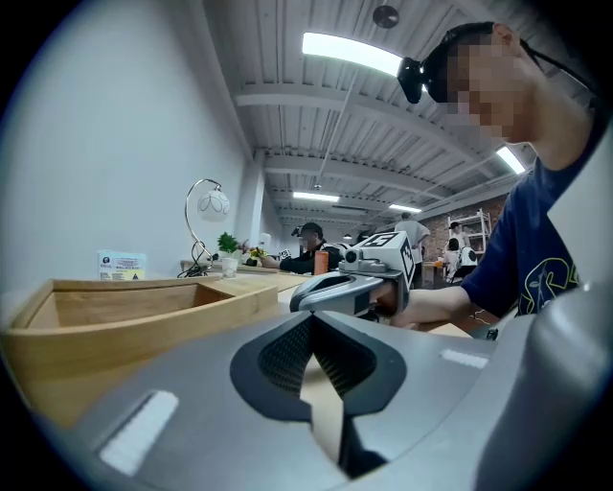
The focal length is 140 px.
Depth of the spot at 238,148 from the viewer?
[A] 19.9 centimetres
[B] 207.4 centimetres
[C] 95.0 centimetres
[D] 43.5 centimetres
[B] 207.4 centimetres
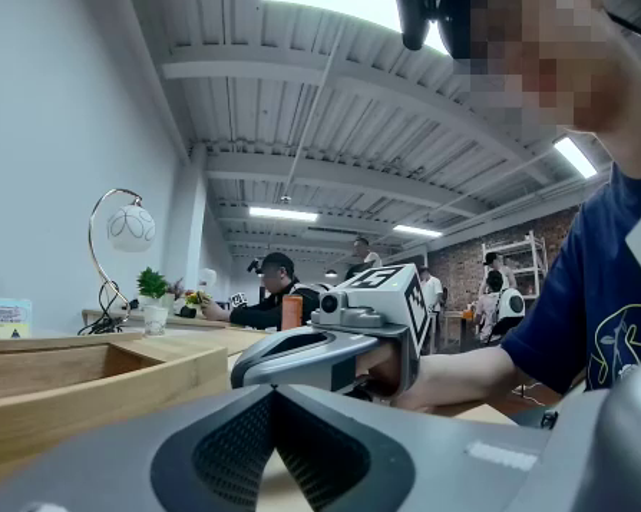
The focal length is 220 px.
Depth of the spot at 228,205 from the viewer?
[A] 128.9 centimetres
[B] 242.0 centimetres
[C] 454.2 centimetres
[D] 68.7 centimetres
[C] 454.2 centimetres
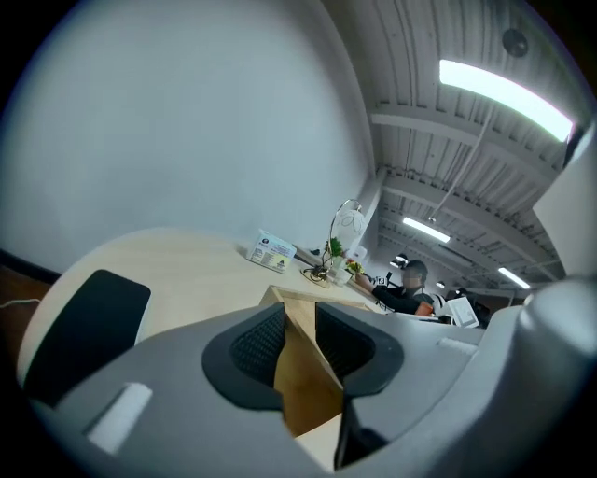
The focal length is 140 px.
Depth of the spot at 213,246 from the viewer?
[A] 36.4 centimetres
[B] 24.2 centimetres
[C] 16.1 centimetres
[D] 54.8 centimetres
[A] 36.4 centimetres
